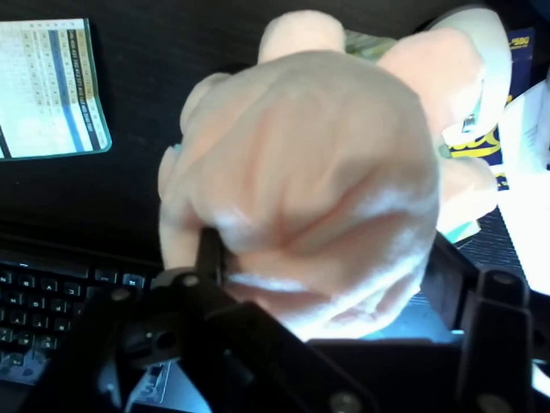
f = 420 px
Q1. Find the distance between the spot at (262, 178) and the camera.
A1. 143 mm

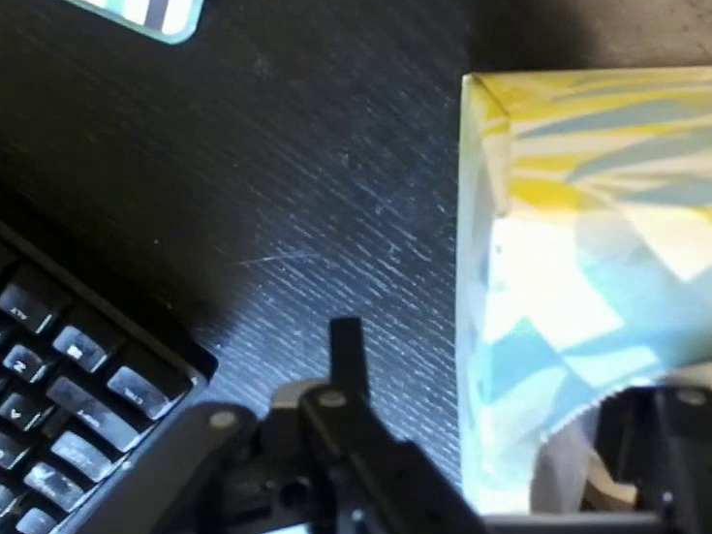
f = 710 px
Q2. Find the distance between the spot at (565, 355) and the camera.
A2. 121 mm

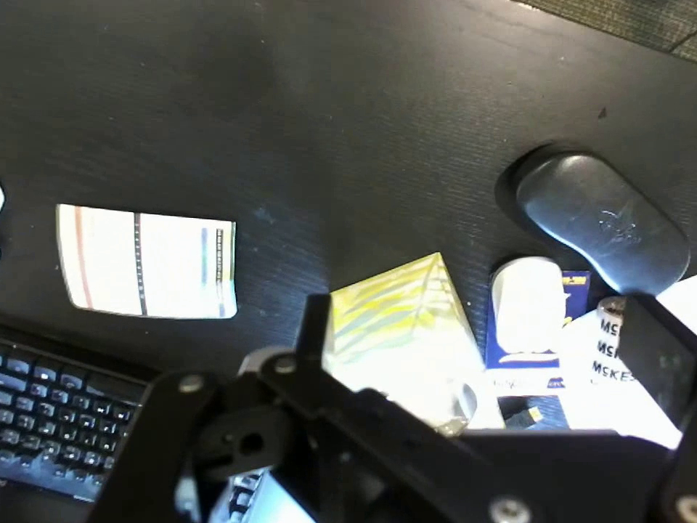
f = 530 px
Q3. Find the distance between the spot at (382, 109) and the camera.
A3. 429 mm

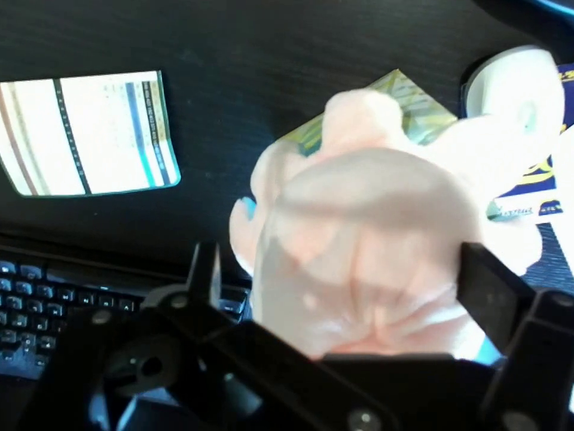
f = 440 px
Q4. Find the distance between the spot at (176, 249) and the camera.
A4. 415 mm

